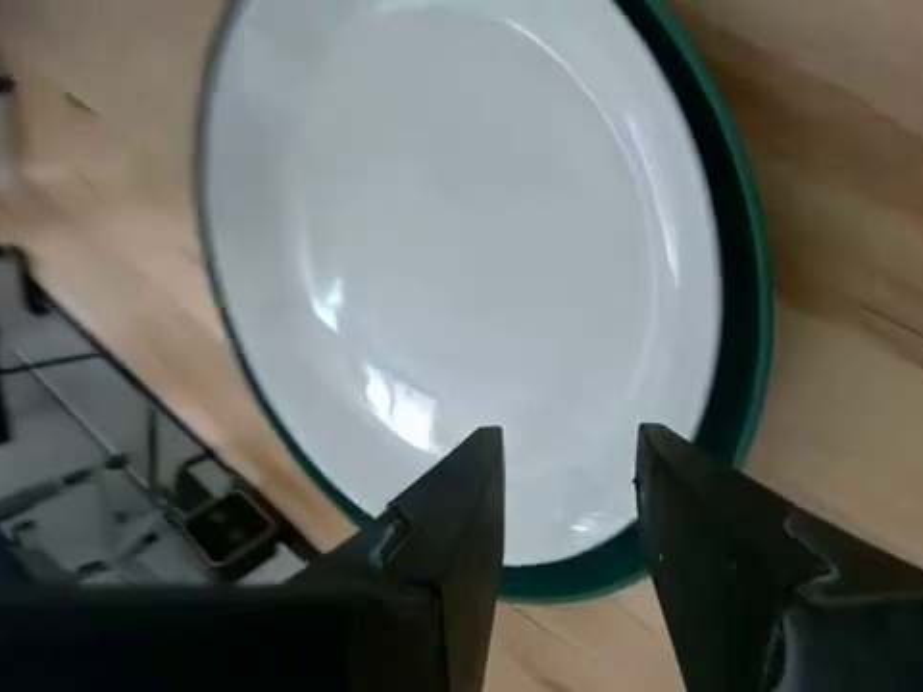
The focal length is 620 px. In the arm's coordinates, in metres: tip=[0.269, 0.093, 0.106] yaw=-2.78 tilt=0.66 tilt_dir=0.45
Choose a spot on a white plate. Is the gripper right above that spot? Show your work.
White plate: pixel (458, 212)
Where the gripper would land: (731, 321)
Offset right in the picture ≈ -0.119 m
Offset up in the picture ≈ 0.009 m
Picture right, in the arm's axes = (cos(yaw), sin(yaw)) = (cos(-2.78), sin(-2.78)) = (-0.935, -0.354)
Picture up, in the arm's axes = (-sin(yaw), cos(yaw)) = (0.354, -0.935)
Move = offset right × picture right + offset up × picture up = -0.119 × (-0.935, -0.354) + 0.009 × (0.354, -0.935) = (0.114, 0.034) m
New position = tip + move = (0.269, 0.093) + (0.114, 0.034) = (0.383, 0.127) m
Distance to move = √(0.114² + 0.034²) = 0.119 m
Lined up (within 0.02 m)? 0.119 ≥ 0.02, so no
